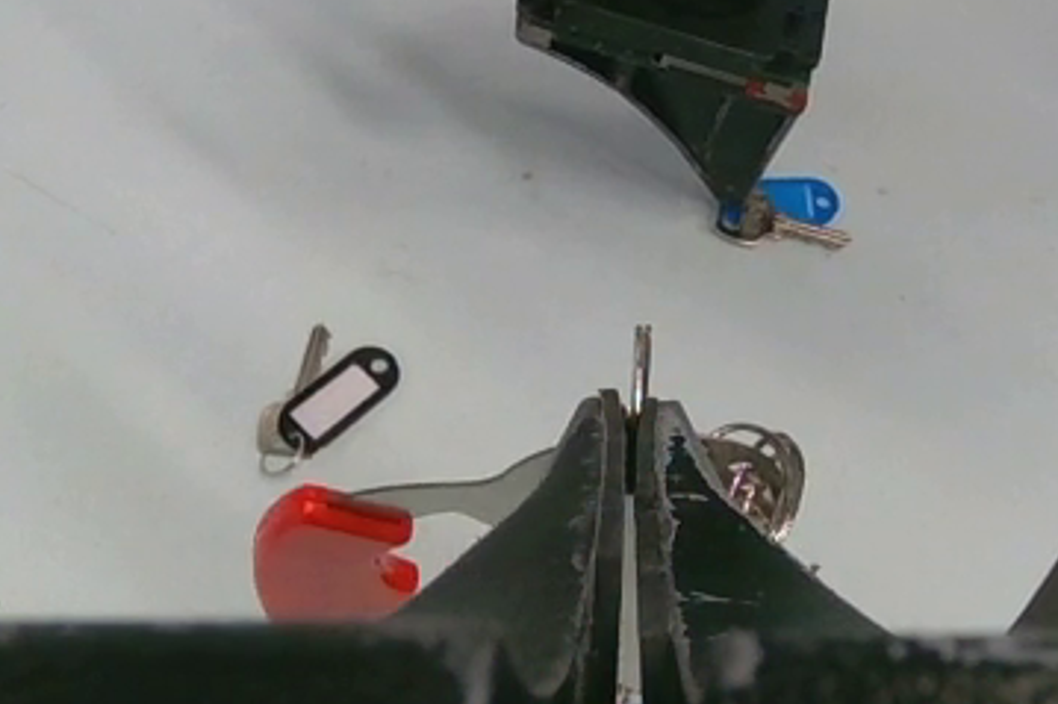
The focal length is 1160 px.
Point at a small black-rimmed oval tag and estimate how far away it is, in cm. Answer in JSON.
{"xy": [349, 393], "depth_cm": 41.3}
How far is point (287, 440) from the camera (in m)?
0.402
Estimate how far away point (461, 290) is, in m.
0.439
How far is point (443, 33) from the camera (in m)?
0.504
